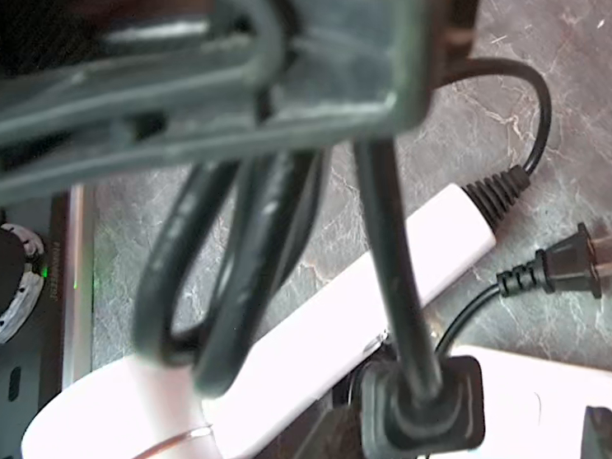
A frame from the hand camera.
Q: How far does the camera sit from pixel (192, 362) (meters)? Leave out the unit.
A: 0.087
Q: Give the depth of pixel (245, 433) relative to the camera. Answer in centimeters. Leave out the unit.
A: 24.2
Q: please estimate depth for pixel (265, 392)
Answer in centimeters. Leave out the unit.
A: 24.5
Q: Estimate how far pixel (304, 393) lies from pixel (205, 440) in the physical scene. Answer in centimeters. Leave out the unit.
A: 3.7
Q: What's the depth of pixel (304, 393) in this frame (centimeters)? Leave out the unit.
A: 24.6
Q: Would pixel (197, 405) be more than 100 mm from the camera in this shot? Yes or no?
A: yes
